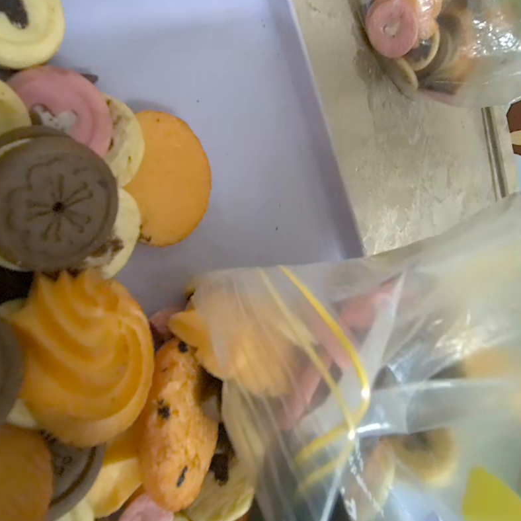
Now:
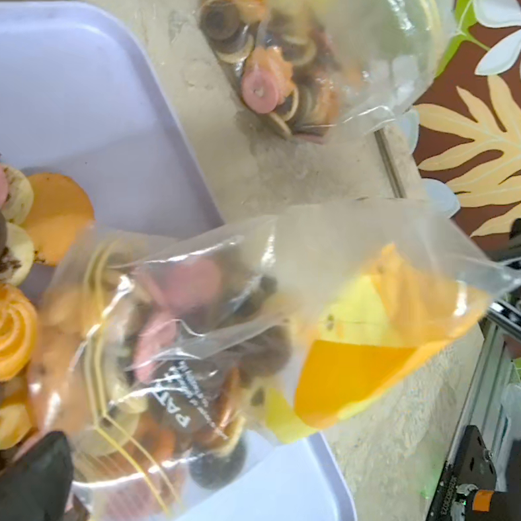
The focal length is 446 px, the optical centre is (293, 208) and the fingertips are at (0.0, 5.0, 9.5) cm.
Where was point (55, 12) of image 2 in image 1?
out of view
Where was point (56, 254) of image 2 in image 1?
[166, 230]
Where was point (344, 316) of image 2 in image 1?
out of view
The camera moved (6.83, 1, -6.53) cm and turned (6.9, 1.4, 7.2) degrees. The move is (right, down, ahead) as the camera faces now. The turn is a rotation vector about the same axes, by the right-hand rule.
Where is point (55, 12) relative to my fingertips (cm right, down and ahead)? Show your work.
In image 1: out of view, so can't triangulate
Estimated depth ≈ 24.6 cm
Right of the camera ≈ -13.2 cm
Down from the camera ≈ -10.2 cm
Offset = (right, down, depth) − fingertips = (-13.2, -10.2, 24.6) − (0.0, 5.0, 9.5) = (-13.2, -15.2, 15.1) cm
Would closing now pinch that exact spot? no
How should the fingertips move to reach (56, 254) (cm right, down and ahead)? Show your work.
In image 1: (166, 230)
Lens distortion: small
Corrected for the turn = (166, 230) rotated by (-6.9, -1.4, -7.2) degrees = (159, 302)
Parallax in x = 159 − 56 = 103 px
Pixels from centre = 159 − 293 = -134 px
Depth = (focal length × move right − pixels from centre × move ahead) ÷ parallax = (446 × 6.83 − (-134) × (-6.53)) ÷ 103 = (3046.18 − 875.02) ÷ 103 = 2171.16 ÷ 103 = 21.1 cm
Right of the camera ≈ -11.2 cm
Down from the camera ≈ 2.0 cm
Offset = (right, down, depth) − fingertips = (-11.2, 2.0, 21.1) − (0.0, 5.0, 9.5) = (-11.2, -3.0, 11.6) cm
Would closing now pinch that exact spot? no
